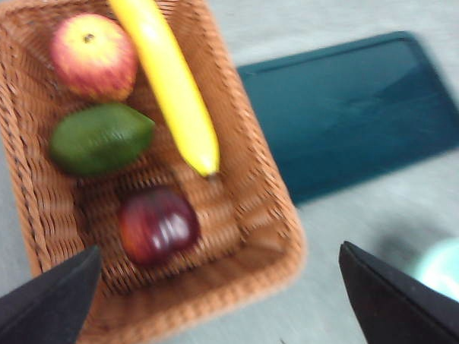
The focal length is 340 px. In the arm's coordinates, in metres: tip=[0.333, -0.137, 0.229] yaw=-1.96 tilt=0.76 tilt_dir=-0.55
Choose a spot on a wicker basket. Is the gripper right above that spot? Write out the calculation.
Wicker basket: pixel (276, 208)
Spot straight below the gripper: (194, 285)
Error right in the picture ≈ 0.065 m
Error up in the picture ≈ 0.059 m
Picture right, in the arm's axes = (cos(yaw), sin(yaw)) = (cos(-1.96), sin(-1.96)) = (-0.379, -0.925)
Picture up, in the arm's axes = (-sin(yaw), cos(yaw)) = (0.925, -0.379)
Move = error right × picture right + error up × picture up = 0.065 × (-0.379, -0.925) + 0.059 × (0.925, -0.379) = (0.030, -0.082) m
Target = tip + move = (0.333, -0.137) + (0.030, -0.082) = (0.363, -0.219) m
Length of the move = √(0.030² + (-0.082)²) = 0.087 m
Lined up (within 0.02 m)? 0.087 ≥ 0.02, so no
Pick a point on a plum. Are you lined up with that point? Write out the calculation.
Plum: pixel (156, 224)
Spot straight below the gripper: (194, 285)
Error right in the picture ≈ -0.030 m
Error up in the picture ≈ 0.042 m
Picture right, in the arm's axes = (cos(yaw), sin(yaw)) = (cos(-1.96), sin(-1.96)) = (-0.379, -0.925)
Picture up, in the arm's axes = (-sin(yaw), cos(yaw)) = (0.925, -0.379)
Move = error right × picture right + error up × picture up = -0.030 × (-0.379, -0.925) + 0.042 × (0.925, -0.379) = (0.050, 0.012) m
Target = tip + move = (0.333, -0.137) + (0.050, 0.012) = (0.383, -0.125) m
Length of the move = √(0.050² + 0.012²) = 0.051 m
Lined up (within 0.02 m)? 0.051 ≥ 0.02, so no
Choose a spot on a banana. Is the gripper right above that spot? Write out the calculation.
Banana: pixel (168, 72)
Spot straight below the gripper: (194, 285)
Error right in the picture ≈ -0.028 m
Error up in the picture ≈ 0.181 m
Picture right, in the arm's axes = (cos(yaw), sin(yaw)) = (cos(-1.96), sin(-1.96)) = (-0.379, -0.925)
Picture up, in the arm's axes = (-sin(yaw), cos(yaw)) = (0.925, -0.379)
Move = error right × picture right + error up × picture up = -0.028 × (-0.379, -0.925) + 0.181 × (0.925, -0.379) = (0.178, -0.043) m
Target = tip + move = (0.333, -0.137) + (0.178, -0.043) = (0.511, -0.180) m
Length of the move = √(0.178² + (-0.043)²) = 0.183 m
Lined up (within 0.02 m)? 0.183 ≥ 0.02, so no
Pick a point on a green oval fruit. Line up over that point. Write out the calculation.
Green oval fruit: pixel (100, 138)
Spot straight below the gripper: (194, 285)
Error right in the picture ≈ -0.077 m
Error up in the picture ≈ 0.110 m
Picture right, in the arm's axes = (cos(yaw), sin(yaw)) = (cos(-1.96), sin(-1.96)) = (-0.379, -0.925)
Picture up, in the arm's axes = (-sin(yaw), cos(yaw)) = (0.925, -0.379)
Move = error right × picture right + error up × picture up = -0.077 × (-0.379, -0.925) + 0.110 × (0.925, -0.379) = (0.131, 0.030) m
Target = tip + move = (0.333, -0.137) + (0.131, 0.030) = (0.464, -0.107) m
Length of the move = √(0.131² + 0.030²) = 0.134 m
Already lined up (within 0.02 m)? 0.134 ≥ 0.02, so no
